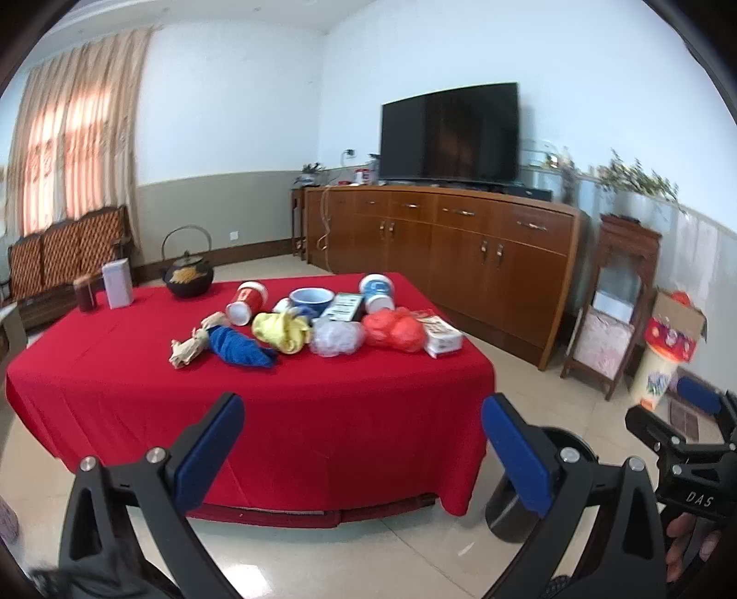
Taking depth into account, what's the distance between point <470, 215> and point <308, 360>? Use a full sentence.
Answer:
The 3D distance between point <470, 215> and point <308, 360> comes to 1.22 m.
Which object lies further away from the lens, point <156, 295> or point <279, 145>? Use a full sentence.
Answer:
Of point <156, 295> and point <279, 145>, the more distant from the viewpoint is point <279, 145>.
At what distance from the camera does point <308, 360> appear? Use a full sentence.
Answer:
In this image, the depth of point <308, 360> is roughly 0.43 m.
How distant is point <156, 295> from point <281, 502>? Use a full sentence.
Answer:
The direct distance between point <281, 502> and point <156, 295> works out to 0.67 m.
Depth of point <482, 102> from the viewer? Use a full sentence.
Answer:
Point <482, 102> lies at roughly 1.23 m from the camera.
Determine the distance from point <279, 145> to point <482, 102>. Use a full sentence.
Answer:
The distance separating point <279, 145> and point <482, 102> is roughly 2.23 m.
